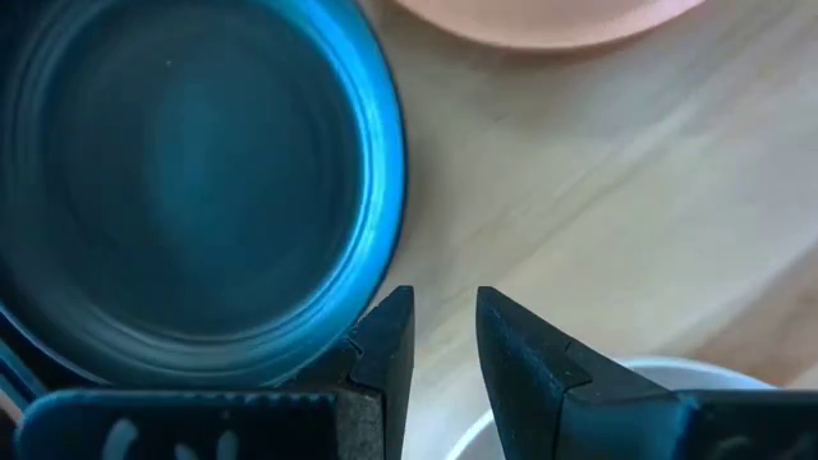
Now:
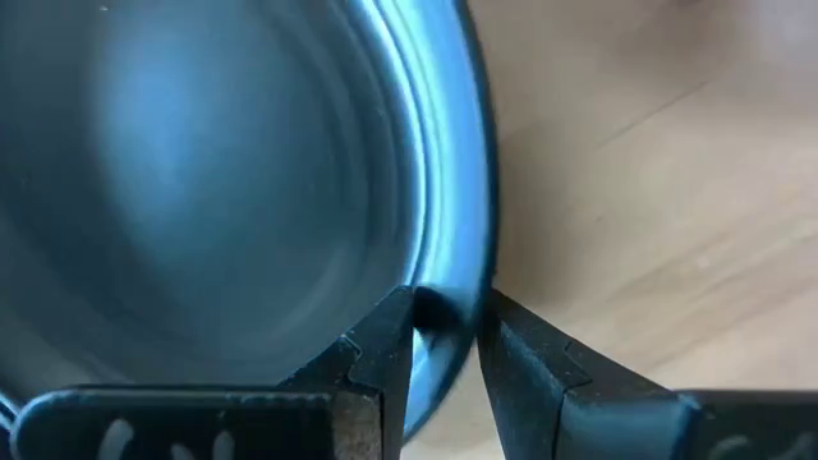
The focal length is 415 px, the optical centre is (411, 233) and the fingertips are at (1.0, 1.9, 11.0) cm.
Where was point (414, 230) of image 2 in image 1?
[358, 214]
